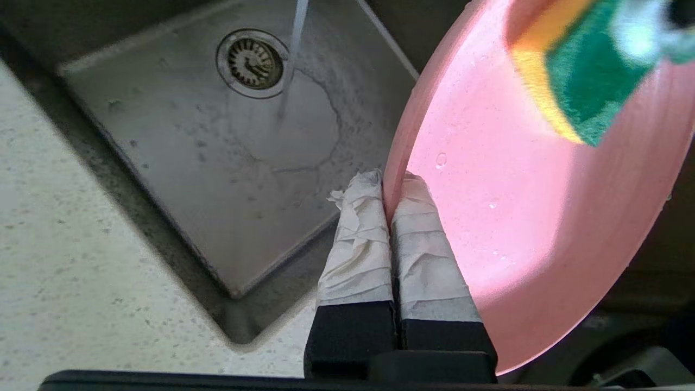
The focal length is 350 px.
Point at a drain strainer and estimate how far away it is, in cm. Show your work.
Location: (252, 52)
Opposite edges: (217, 56), (283, 69)
Apparent size = √((283 - 217)² + (69 - 56)²) = 67 px
True size ≈ 10.4 cm
Depth = focal length · true size / apparent size = 350 · 10.4 / 67 = 54.3 cm
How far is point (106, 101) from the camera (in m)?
0.472
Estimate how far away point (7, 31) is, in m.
0.377
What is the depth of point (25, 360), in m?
0.225
